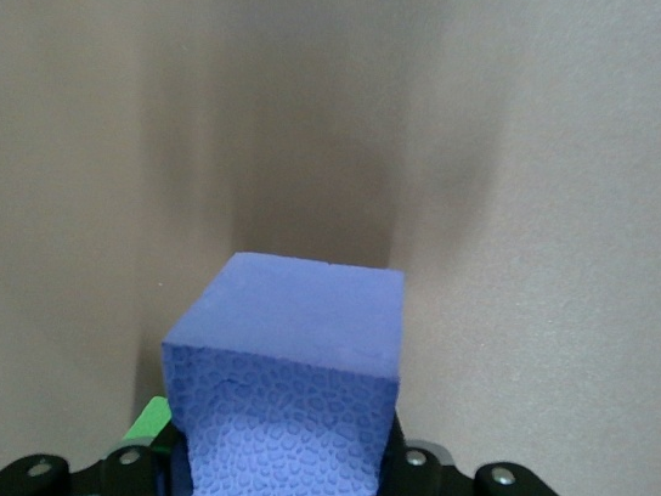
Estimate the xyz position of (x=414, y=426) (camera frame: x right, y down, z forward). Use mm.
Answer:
(38, 80, 210)

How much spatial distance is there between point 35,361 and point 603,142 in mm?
293

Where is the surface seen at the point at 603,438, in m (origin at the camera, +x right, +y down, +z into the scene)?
(0.111, 0.077, 0.191)

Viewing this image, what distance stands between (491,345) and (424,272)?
41 mm

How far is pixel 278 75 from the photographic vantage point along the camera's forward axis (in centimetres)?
18.9

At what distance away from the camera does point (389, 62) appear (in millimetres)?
178

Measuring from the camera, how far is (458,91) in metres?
0.175

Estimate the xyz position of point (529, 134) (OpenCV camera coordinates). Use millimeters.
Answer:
(72, -41, 172)

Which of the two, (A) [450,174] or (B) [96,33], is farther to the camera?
(B) [96,33]

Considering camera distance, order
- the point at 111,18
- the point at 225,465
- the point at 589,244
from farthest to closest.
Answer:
the point at 111,18 → the point at 589,244 → the point at 225,465

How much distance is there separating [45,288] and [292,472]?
189 mm

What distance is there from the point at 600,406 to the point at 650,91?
0.119 m

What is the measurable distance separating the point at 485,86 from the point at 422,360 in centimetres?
11.2

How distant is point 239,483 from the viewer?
0.124 metres

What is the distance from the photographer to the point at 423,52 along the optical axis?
0.572 ft

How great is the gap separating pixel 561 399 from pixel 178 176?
188 millimetres

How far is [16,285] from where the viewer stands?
0.808 feet

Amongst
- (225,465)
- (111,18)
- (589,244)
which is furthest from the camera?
(111,18)

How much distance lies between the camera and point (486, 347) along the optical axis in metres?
0.194

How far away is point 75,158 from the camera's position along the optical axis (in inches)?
8.65

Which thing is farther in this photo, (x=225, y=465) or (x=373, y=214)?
(x=373, y=214)

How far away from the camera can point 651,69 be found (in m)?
0.159

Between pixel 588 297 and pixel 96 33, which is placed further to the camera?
pixel 96 33
